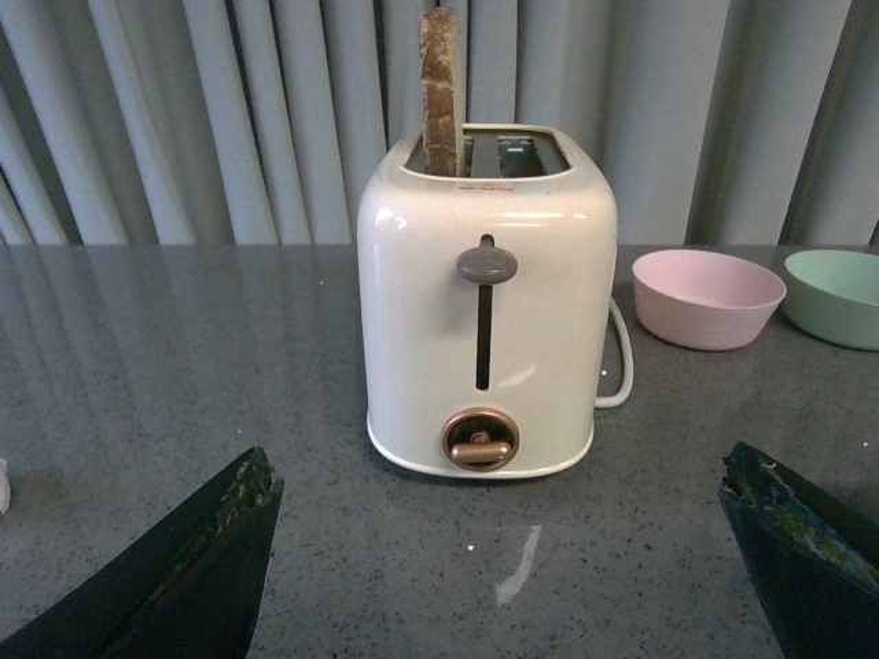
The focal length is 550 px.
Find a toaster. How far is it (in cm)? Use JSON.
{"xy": [486, 264], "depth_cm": 20.4}
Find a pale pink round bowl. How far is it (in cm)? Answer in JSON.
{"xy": [721, 312], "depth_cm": 39.4}
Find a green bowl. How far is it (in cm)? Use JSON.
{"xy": [831, 301], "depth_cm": 41.7}
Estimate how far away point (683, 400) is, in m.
0.37
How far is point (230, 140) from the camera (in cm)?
57.9
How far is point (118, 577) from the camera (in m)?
0.07
